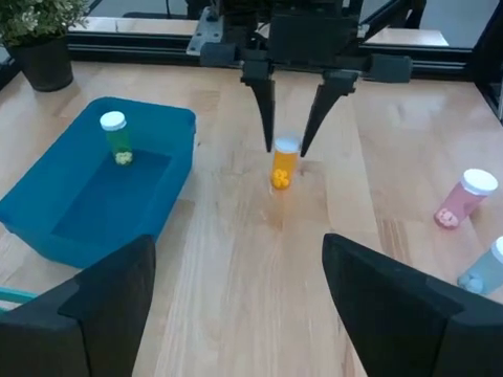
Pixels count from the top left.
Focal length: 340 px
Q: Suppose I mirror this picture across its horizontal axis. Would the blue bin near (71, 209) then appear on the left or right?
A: Left
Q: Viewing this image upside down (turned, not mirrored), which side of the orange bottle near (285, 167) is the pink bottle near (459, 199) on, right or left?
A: Left
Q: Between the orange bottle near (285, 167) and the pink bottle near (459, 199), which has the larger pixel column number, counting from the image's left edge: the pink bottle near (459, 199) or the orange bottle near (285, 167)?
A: The pink bottle
